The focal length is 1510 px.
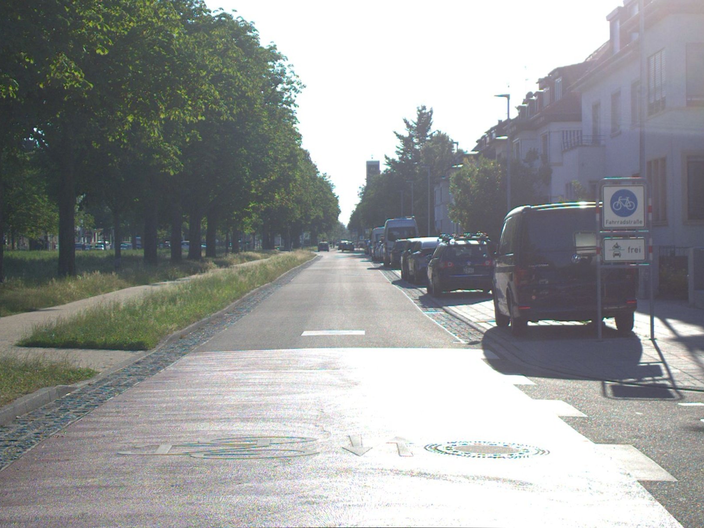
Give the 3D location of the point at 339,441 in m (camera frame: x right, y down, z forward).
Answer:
(-0.09, 1.21, 10.41)

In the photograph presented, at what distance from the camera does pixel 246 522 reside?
7.69 m

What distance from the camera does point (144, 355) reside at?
19.7m

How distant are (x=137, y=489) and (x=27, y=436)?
2.65m

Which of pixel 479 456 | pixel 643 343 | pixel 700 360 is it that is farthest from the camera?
pixel 643 343

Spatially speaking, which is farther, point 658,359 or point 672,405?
point 658,359

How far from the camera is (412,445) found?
10.3 m

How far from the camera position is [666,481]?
9.02m

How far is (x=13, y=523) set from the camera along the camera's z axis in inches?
305

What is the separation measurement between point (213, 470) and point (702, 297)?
21189 millimetres

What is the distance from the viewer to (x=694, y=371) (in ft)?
54.3

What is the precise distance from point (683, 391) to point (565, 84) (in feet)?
208

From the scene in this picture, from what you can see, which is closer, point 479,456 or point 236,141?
point 479,456

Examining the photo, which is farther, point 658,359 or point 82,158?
point 82,158

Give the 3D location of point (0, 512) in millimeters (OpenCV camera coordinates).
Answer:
(-1855, 1303, 7979)

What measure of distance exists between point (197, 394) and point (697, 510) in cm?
660

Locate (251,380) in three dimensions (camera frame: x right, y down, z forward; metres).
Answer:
(-1.03, 1.19, 15.55)

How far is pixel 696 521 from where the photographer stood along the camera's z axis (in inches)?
314

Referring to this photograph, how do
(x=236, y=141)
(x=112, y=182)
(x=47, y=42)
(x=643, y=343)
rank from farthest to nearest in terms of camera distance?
(x=236, y=141)
(x=112, y=182)
(x=47, y=42)
(x=643, y=343)

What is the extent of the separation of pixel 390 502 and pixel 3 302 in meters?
23.0

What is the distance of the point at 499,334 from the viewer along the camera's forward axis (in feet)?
77.4

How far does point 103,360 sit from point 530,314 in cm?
671

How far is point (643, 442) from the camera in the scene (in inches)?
425
